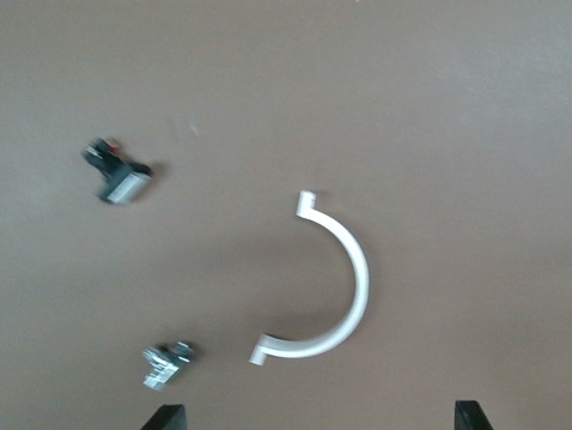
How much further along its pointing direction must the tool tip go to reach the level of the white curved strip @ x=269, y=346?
around 12.9 inches
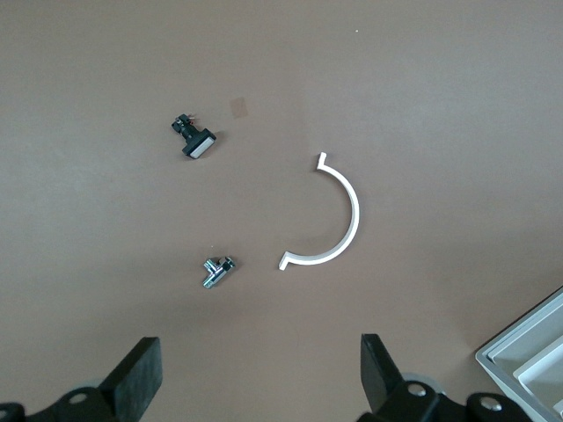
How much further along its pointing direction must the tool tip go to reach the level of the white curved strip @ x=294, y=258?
around 14.7 inches
